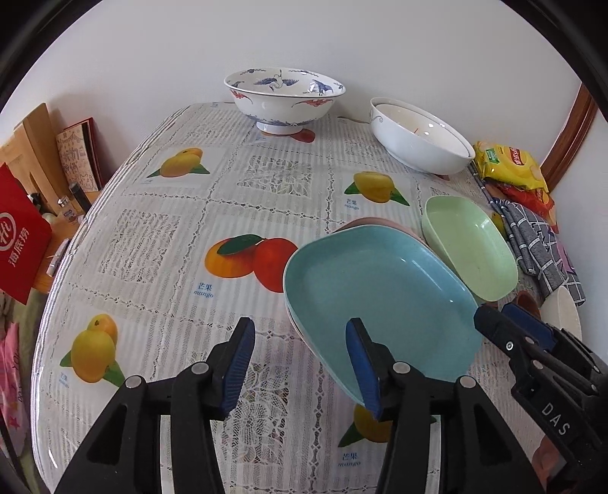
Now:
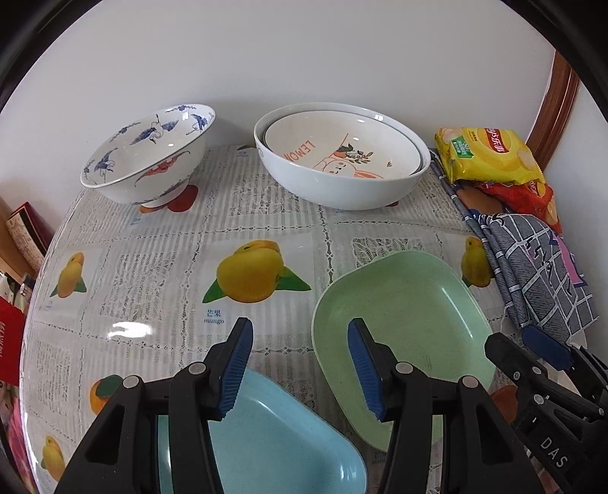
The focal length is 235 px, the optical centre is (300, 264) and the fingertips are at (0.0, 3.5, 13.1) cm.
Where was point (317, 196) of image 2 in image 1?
[408, 154]
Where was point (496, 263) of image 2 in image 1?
[510, 231]
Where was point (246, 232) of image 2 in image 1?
[362, 165]
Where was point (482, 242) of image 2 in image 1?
[501, 216]
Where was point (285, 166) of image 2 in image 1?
[393, 129]
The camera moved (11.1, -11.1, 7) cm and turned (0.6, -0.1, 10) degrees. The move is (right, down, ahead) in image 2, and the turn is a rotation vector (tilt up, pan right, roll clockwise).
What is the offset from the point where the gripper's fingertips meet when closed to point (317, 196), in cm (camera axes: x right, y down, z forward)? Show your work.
Same point in image 1: (408, 154)
Lens distortion: too large to triangulate
Depth by eye ≈ 20.3 cm
Right of the camera ≈ 1.5 cm
Down from the camera ≈ -6.1 cm
Offset = (right, down, depth) - fingertips = (1.5, -6.1, 20.3) - (0.0, 3.5, 13.1) = (1.5, -9.6, 7.2) cm
Would closing now pinch that exact spot? no
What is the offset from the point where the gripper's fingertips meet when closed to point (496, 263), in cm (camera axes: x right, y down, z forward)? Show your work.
Same point in image 1: (510, 231)
Lens distortion: too large to triangulate
Depth by eye ≈ 19.6 cm
Right of the camera ≈ 22.1 cm
Down from the camera ≈ -0.1 cm
Offset = (right, down, depth) - fingertips = (22.1, -0.1, 19.6) - (0.0, 3.5, 13.1) = (22.1, -3.6, 6.5) cm
Would closing now pinch that exact spot? no
